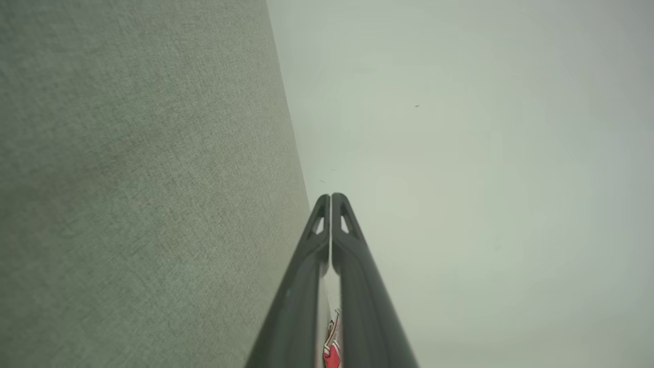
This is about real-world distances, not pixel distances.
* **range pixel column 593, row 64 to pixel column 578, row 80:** 33mm
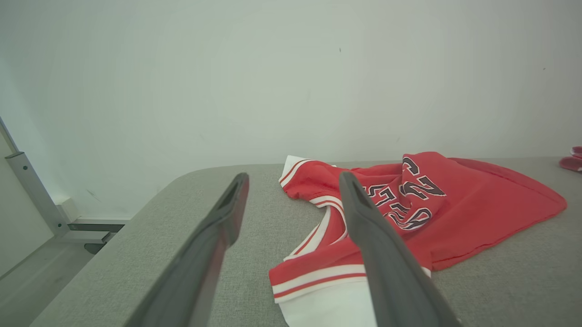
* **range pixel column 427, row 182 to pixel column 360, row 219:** 327mm
